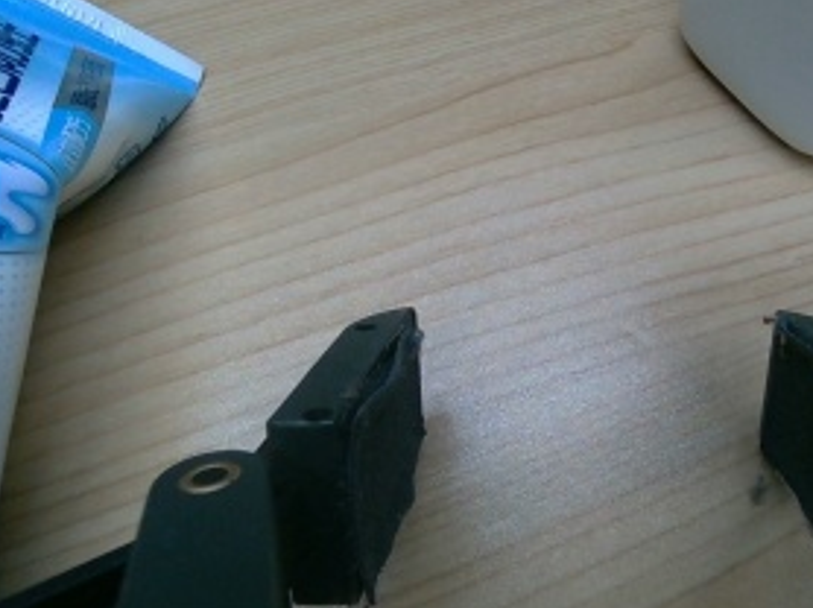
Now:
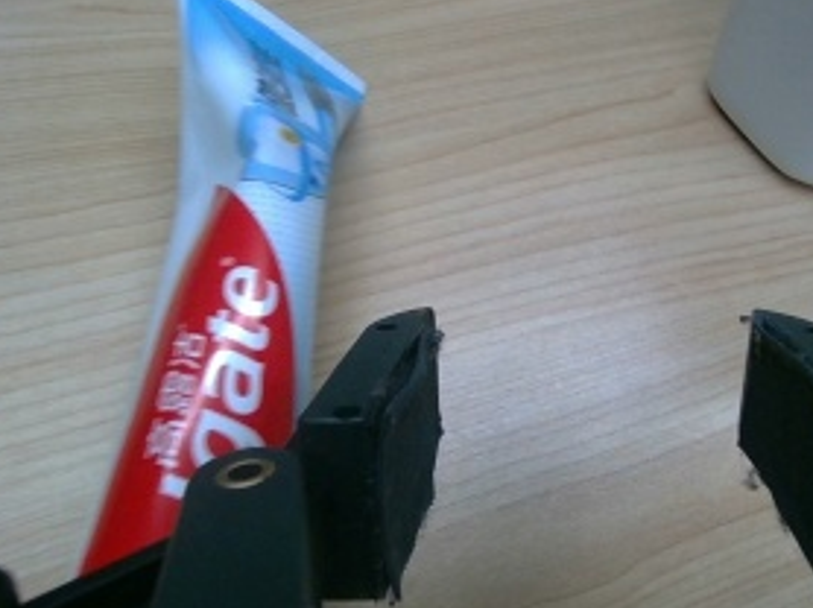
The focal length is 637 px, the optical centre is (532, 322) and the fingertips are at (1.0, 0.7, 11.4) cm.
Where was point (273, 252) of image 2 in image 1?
out of view
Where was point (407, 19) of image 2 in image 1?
out of view
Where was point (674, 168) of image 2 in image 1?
[632, 152]
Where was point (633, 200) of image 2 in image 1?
[571, 205]
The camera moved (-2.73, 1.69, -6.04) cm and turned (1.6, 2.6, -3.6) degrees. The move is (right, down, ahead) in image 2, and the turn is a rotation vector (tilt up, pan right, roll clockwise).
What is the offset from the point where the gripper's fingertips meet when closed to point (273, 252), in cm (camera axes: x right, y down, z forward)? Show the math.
In image 1: out of view, so can't triangulate
Depth ≈ 12.7 cm
Right of the camera = (x - centre x) * depth / focal length = (273 - 532) * 12.7 / 637 = -5.2 cm
Down from the camera = (y - centre y) * depth / focal length = (252 - 322) * 12.7 / 637 = -1.4 cm
Offset = (right, down, depth) - fingertips = (-5.2, -1.4, 12.7) - (1.0, 0.7, 11.4) = (-6.2, -2.1, 1.3) cm
Between the fingers? no
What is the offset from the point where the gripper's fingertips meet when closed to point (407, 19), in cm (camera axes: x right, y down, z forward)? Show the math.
In image 1: out of view, so can't triangulate
Depth ≈ 23.4 cm
Right of the camera = (x - centre x) * depth / focal length = (407 - 532) * 23.4 / 637 = -4.6 cm
Down from the camera = (y - centre y) * depth / focal length = (19 - 322) * 23.4 / 637 = -11.1 cm
Offset = (right, down, depth) - fingertips = (-4.6, -11.1, 23.4) - (1.0, 0.7, 11.4) = (-5.6, -11.8, 12.0) cm
Between the fingers? no
